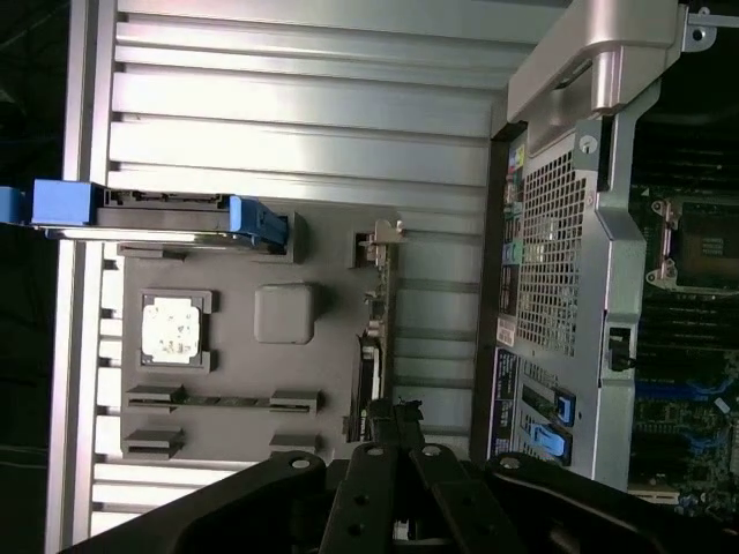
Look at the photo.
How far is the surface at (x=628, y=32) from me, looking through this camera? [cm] I'd estimate 20.1 centimeters.
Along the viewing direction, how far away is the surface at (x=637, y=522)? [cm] Around 8.0 centimeters.
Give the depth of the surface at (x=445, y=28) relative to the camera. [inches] Approximately 14.3 inches.
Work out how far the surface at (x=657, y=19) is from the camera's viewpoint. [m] The depth is 0.200 meters.
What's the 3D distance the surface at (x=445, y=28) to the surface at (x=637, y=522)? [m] Just about 0.377 meters.
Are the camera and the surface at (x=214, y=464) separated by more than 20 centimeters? Yes.
